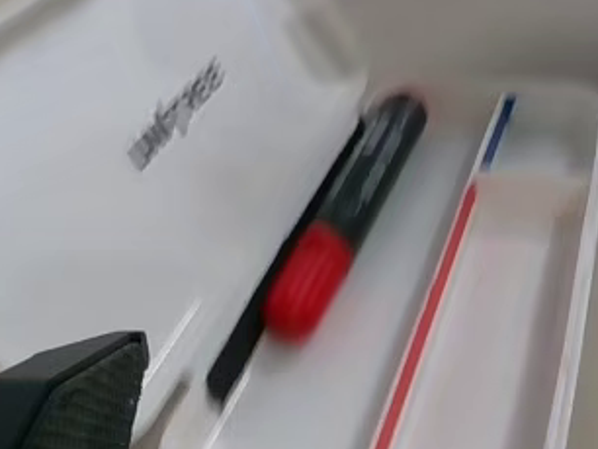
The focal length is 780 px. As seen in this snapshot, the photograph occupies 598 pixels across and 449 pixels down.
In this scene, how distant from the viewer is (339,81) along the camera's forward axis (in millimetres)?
288

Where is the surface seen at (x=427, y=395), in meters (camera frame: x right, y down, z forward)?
(0.033, 0.044, 0.192)

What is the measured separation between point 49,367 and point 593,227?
181mm

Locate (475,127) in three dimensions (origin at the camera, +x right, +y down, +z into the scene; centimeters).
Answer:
(6.5, -3.5, 28.6)

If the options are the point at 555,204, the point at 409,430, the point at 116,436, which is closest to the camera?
the point at 116,436

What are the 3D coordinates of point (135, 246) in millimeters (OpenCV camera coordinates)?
(-39, 6, 190)

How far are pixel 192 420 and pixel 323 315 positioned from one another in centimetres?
5.1

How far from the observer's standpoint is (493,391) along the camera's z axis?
189mm

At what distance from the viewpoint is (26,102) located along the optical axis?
182 mm

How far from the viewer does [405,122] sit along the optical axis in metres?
0.28

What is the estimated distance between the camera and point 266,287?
0.22m

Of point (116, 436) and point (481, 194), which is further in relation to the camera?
point (481, 194)

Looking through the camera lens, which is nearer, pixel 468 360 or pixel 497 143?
pixel 468 360

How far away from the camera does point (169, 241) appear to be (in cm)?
19.8

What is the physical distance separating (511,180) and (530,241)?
23 mm

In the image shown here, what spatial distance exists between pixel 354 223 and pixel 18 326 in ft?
0.35

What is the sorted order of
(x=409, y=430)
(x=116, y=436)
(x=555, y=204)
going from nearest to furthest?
(x=116, y=436)
(x=409, y=430)
(x=555, y=204)

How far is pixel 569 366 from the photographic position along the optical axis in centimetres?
18.6

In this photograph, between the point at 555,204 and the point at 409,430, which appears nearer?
the point at 409,430

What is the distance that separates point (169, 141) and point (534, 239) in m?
0.11

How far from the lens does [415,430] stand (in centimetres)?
18.3

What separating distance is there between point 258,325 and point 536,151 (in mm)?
119

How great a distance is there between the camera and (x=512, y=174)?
246 millimetres
